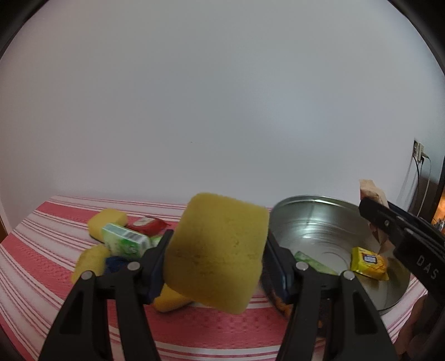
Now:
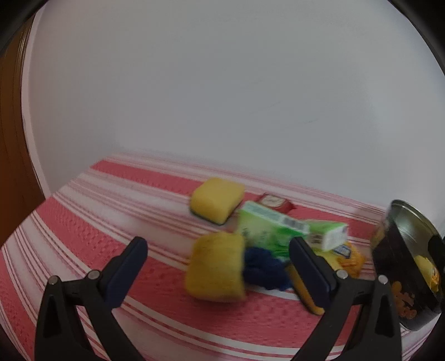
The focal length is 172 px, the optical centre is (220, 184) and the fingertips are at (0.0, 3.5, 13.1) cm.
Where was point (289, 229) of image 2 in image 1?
[128, 240]
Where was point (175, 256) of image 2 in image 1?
[70, 263]
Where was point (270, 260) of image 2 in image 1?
[117, 263]
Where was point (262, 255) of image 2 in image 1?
[114, 259]
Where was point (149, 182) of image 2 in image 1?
[71, 217]
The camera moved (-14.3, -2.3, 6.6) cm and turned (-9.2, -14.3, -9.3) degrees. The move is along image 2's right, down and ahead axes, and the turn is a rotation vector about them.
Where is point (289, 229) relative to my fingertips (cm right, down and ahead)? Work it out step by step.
Match in image 1: (128, 240)
Lens distortion: too large to triangulate
Estimated depth: about 16.6 cm
Right of the camera: about 7.3 cm
Down from the camera: about 4.7 cm
From the fingertips = (right, down, depth) - fingertips = (7.3, 4.7, 16.6) - (0.0, 3.5, 13.1) = (7.3, 1.2, 3.5) cm
Is that point where the fingertips would close? no
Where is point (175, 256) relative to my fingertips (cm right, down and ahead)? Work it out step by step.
Match in image 1: (70, 263)
Lens distortion: too large to triangulate
Estimated depth: about 18.9 cm
Right of the camera: about -5.3 cm
Down from the camera: about 8.6 cm
From the fingertips = (right, down, depth) - fingertips = (-5.3, 8.6, 18.9) - (0.0, 3.5, 13.1) = (-5.3, 5.1, 5.8) cm
Is that point where the fingertips would close? no
